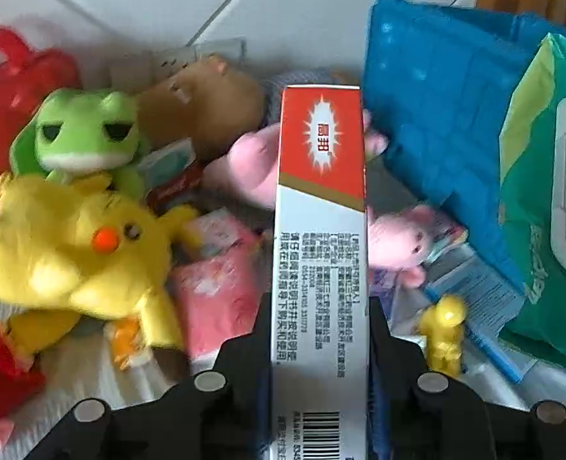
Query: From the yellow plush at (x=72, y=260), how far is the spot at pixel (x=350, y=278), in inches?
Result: about 12.7 inches
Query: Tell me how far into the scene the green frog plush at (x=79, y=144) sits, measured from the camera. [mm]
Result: about 408 millimetres
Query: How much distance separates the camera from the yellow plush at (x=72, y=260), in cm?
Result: about 33.4 centimetres
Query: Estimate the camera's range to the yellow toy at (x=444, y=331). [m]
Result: about 0.381 metres
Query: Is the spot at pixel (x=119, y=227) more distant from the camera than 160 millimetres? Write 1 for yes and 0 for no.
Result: 1
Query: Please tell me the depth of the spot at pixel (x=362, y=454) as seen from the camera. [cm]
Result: about 8.3 centimetres
